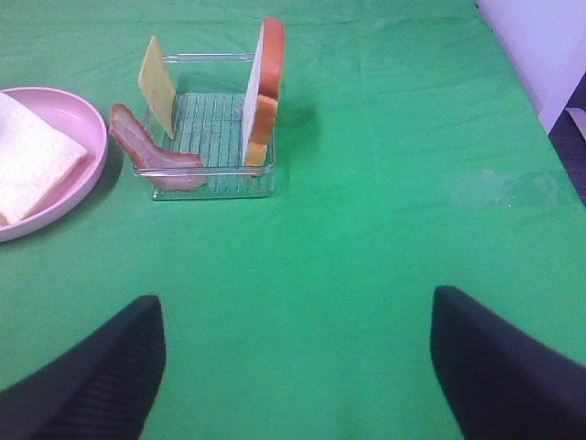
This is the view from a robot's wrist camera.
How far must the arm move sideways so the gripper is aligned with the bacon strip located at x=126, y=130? Left by 14.5 cm
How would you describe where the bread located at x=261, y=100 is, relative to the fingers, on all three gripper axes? Left by 2.2 cm, up by 1.2 cm, forward by 31.7 cm
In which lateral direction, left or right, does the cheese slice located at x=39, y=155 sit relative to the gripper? Left
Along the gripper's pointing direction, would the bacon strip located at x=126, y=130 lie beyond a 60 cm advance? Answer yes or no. No
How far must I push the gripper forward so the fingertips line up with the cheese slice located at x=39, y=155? ~35.6 cm
